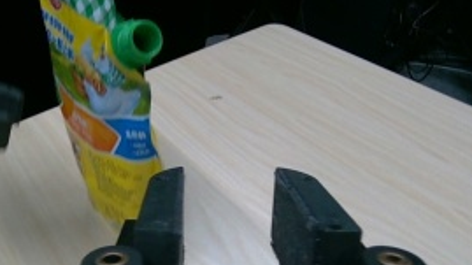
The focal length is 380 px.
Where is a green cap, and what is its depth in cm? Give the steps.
Position in the image: (135, 34)
Edges: (130, 19), (145, 64)
Span in pixels = sqrt((145 - 130)**2 + (64 - 19)**2) = 47 px
Real span ~ 2.1 cm
Distance from the camera = focal length * real span / span in pixels = 380 * 2.1 / 47 = 17.0 cm
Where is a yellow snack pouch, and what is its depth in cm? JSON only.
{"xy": [104, 48], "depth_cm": 19.9}
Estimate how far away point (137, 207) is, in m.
0.260
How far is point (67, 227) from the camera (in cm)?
33.1
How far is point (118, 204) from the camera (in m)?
0.270
